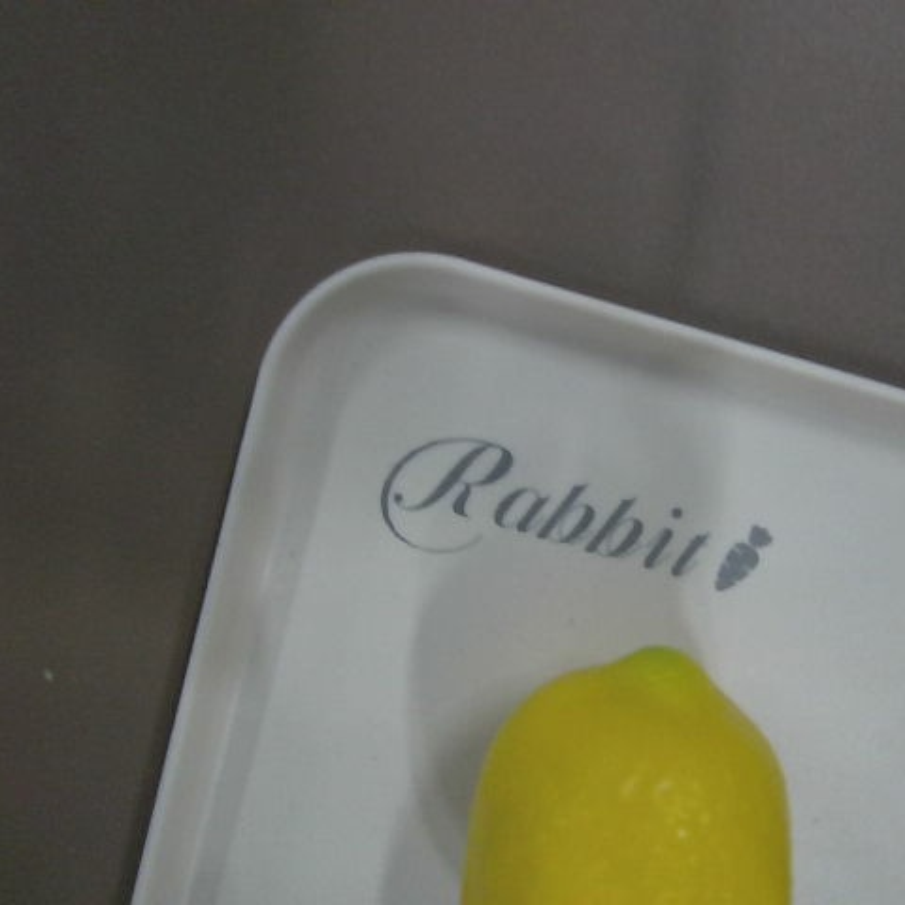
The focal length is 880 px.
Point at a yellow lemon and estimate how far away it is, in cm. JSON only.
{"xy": [630, 790], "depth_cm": 14.7}
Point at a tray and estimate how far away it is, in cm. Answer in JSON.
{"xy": [510, 481], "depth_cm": 20.0}
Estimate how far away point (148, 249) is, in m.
0.195
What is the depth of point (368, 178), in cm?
19.4
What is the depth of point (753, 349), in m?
0.188
